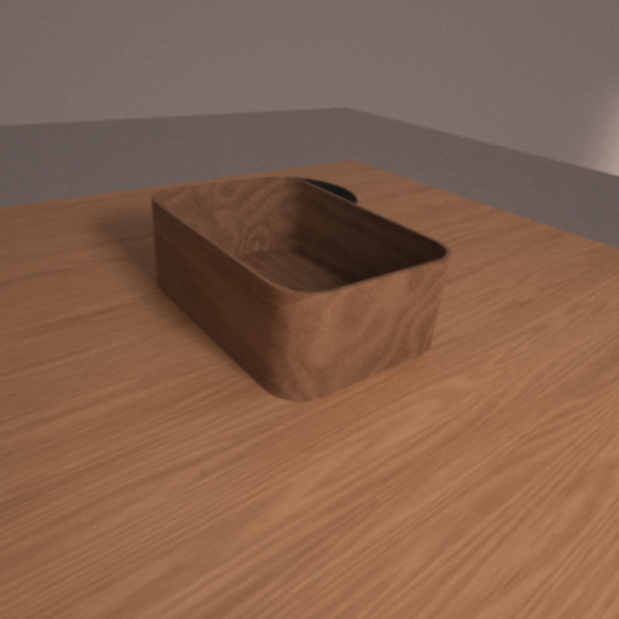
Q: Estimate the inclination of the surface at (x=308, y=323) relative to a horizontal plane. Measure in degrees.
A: 90°
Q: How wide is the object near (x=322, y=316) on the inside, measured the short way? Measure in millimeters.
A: 104 millimetres
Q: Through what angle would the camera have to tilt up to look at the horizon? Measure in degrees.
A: 29°
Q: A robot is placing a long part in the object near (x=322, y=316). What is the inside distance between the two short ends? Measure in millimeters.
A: 152 millimetres
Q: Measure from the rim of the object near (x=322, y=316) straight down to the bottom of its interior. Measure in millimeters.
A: 53 millimetres
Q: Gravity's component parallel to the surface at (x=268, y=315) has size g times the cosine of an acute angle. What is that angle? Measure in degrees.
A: 0°
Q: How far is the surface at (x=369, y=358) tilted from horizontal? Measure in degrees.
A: 90°
